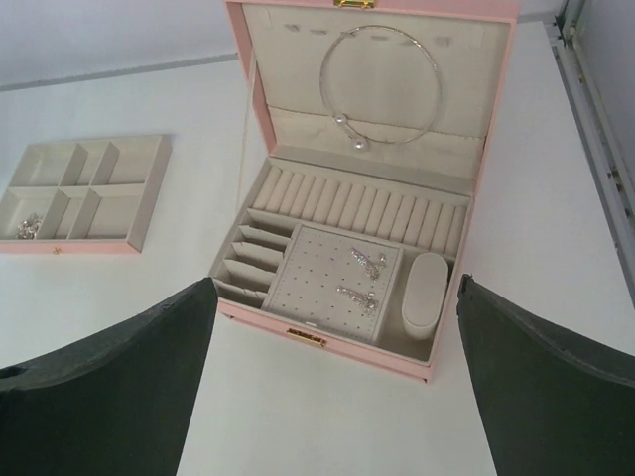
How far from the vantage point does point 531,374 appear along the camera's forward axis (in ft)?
0.30

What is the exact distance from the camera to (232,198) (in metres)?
0.56

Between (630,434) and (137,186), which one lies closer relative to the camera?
(630,434)

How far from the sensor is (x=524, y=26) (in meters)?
0.60

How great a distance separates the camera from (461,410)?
39.6cm

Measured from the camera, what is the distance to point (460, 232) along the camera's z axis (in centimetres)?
39.9

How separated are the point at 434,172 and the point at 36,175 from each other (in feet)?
1.91

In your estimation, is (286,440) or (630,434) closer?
(630,434)

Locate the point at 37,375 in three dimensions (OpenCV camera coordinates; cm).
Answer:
(-4.6, 2.2, 7.1)

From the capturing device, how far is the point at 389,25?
0.32 m

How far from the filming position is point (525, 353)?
94 mm

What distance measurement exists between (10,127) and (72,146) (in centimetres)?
16.7

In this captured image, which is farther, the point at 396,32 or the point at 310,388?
the point at 310,388

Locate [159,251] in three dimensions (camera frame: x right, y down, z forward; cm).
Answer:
(-19.8, 1.7, 54.7)

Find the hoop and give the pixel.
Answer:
(380, 84)

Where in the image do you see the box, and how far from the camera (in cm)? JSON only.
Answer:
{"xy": [257, 89], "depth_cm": 42.3}

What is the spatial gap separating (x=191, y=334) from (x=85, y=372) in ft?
0.17

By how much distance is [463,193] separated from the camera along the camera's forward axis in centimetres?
40.2

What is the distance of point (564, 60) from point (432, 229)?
0.36 meters
